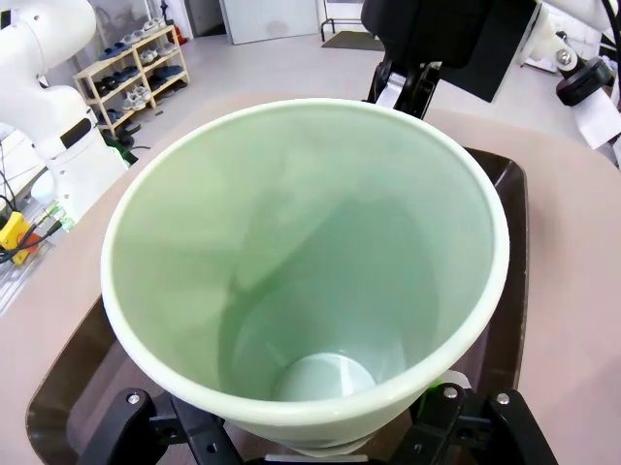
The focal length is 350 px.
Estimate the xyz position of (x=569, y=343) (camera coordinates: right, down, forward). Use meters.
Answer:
(0.179, 0.072, 0.194)

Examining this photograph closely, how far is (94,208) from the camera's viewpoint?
361mm

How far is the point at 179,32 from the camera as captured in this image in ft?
12.602

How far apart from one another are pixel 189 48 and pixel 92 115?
4264 millimetres

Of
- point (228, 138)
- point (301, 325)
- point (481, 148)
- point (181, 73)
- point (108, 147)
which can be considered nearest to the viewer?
point (228, 138)

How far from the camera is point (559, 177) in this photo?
30.6cm

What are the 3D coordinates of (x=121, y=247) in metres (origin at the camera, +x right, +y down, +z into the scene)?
(-0.051, 0.002, 0.084)

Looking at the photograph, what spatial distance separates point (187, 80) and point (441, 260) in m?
3.439

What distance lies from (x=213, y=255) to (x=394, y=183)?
0.067 m

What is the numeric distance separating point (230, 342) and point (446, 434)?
91mm

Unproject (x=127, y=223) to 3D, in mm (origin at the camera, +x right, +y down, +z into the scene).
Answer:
(-52, -5, 88)

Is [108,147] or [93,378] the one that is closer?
[93,378]

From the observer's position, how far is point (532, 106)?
80.90 inches

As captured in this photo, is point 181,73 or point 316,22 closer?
point 181,73

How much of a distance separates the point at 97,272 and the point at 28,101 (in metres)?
0.303

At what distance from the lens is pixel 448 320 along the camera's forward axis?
0.315ft

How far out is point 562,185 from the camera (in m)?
0.299

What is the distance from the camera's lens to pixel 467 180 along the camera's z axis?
0.087 m

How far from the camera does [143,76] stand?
2.453 meters

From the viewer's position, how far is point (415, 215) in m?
0.112

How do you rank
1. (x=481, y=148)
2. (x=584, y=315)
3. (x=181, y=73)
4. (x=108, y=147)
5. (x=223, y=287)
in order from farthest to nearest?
(x=181, y=73) > (x=108, y=147) > (x=481, y=148) > (x=584, y=315) > (x=223, y=287)

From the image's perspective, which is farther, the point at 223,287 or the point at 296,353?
the point at 296,353

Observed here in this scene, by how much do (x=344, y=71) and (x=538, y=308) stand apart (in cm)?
282.4
